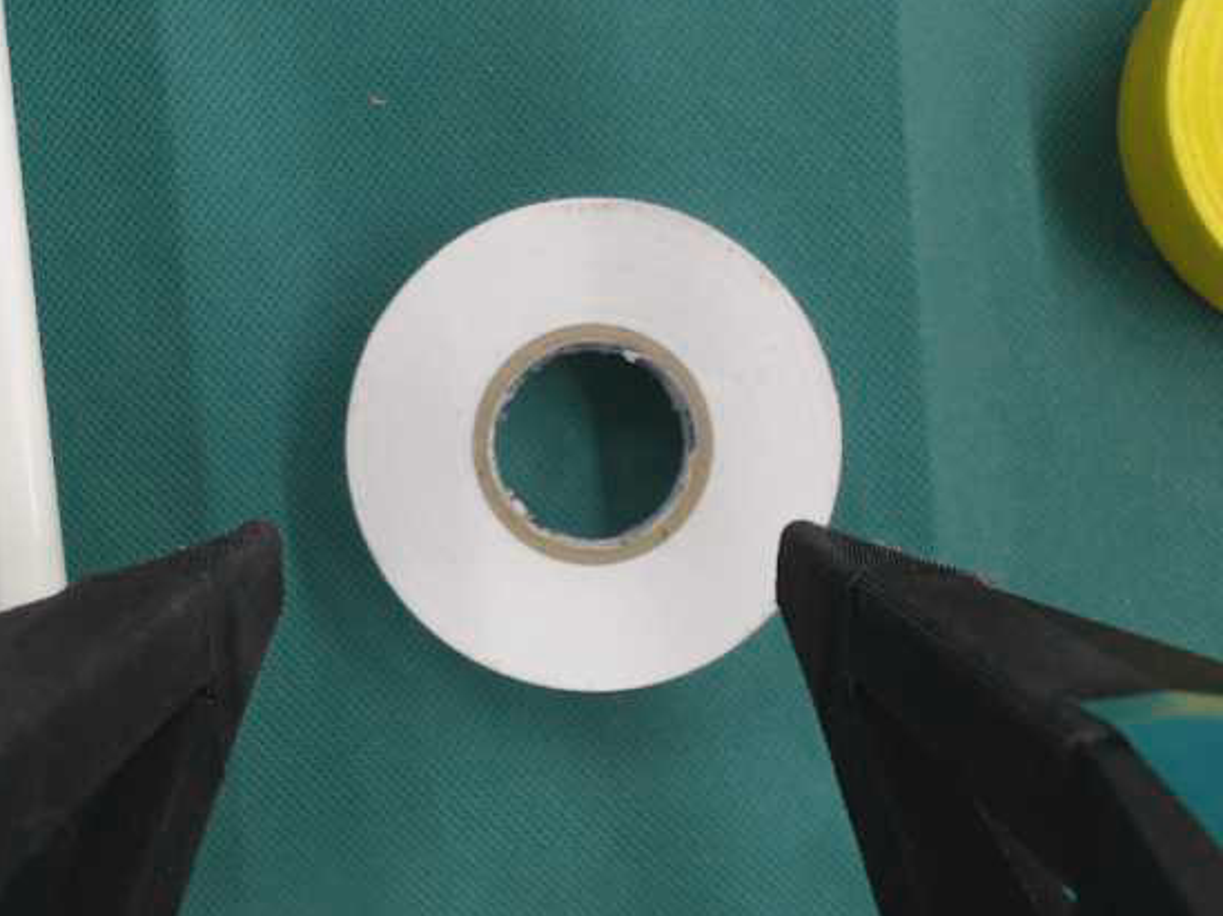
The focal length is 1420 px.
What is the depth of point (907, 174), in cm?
23.5
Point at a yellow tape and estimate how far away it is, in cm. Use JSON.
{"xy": [1170, 99], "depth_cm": 21.5}
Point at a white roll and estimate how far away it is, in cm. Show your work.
Location: (647, 605)
Opposite edges: (464, 654), (716, 230)
Size in pixels = √((716 − 464)² + (654 − 230)²) = 493 px
Actual size ≈ 7.6 cm
Distance from the camera = focal length × actual size ÷ size in pixels = 1420 × 7.6 ÷ 493 = 21.9 cm
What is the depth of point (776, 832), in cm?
23.7
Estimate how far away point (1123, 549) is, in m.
0.24
